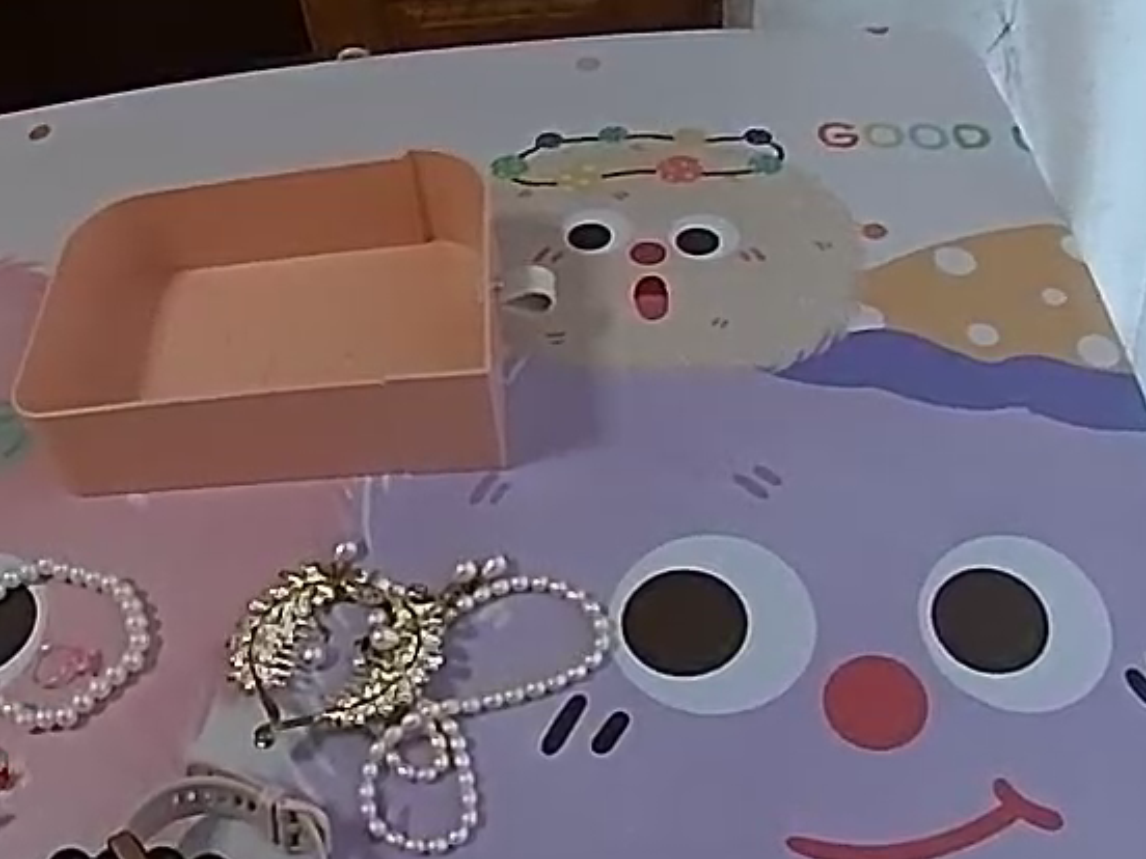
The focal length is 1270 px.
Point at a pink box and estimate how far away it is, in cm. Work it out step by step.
Location: (304, 322)
Edges: (29, 340), (493, 307)
Size in the image = sqrt((493 - 29)^2 + (340 - 307)^2) = 465 px
Physical size ≈ 18.4 cm
Depth = focal length * physical size / size in the image = 1270 * 18.4 / 465 = 50.3 cm
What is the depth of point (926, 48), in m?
0.57
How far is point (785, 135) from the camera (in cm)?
53.6
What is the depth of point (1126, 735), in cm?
34.7
